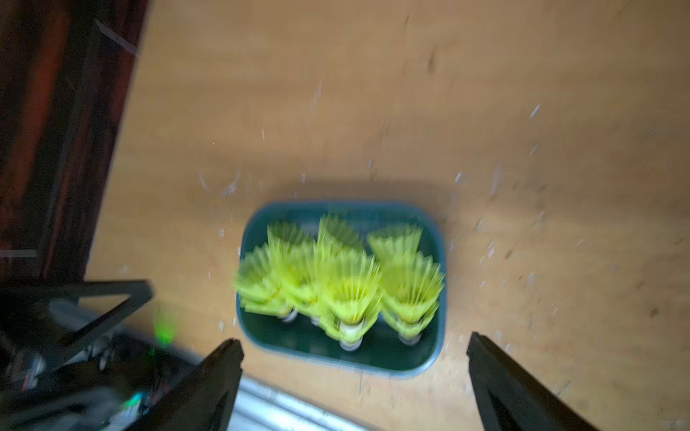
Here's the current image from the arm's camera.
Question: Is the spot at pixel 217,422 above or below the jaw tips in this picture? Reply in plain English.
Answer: In the picture, the spot at pixel 217,422 is below the jaw tips.

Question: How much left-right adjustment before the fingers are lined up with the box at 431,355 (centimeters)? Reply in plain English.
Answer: Maybe 7.9 cm to the right.

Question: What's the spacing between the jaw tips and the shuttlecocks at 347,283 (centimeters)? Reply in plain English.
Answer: I estimate 14.6 cm.

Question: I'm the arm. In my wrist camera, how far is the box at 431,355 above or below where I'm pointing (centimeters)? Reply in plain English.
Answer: It's 12.6 cm down.

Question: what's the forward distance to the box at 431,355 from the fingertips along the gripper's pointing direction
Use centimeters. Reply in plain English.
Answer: The box at 431,355: 8.7 cm.

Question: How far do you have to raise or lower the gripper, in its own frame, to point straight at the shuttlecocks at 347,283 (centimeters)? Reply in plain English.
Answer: Shift 7.7 cm down.

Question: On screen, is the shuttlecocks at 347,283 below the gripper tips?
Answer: No.

